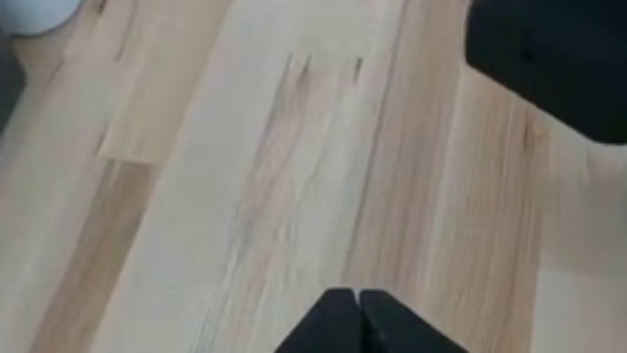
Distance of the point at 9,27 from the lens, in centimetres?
40.3
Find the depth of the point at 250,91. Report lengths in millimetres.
364
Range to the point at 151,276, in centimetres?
31.3
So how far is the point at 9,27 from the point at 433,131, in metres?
0.247
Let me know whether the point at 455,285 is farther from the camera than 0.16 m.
yes
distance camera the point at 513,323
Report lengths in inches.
10.9
